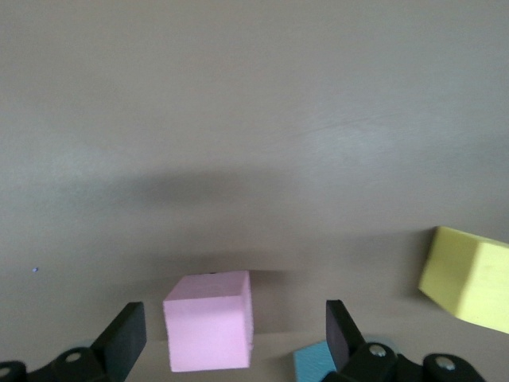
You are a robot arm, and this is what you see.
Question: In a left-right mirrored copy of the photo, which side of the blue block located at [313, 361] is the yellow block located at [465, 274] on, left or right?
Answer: left

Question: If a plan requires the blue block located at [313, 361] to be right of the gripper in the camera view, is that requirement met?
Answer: yes

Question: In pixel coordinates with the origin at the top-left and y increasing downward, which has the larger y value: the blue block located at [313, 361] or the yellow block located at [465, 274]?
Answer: the blue block

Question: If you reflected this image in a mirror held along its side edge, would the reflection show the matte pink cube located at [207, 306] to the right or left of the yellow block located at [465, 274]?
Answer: right

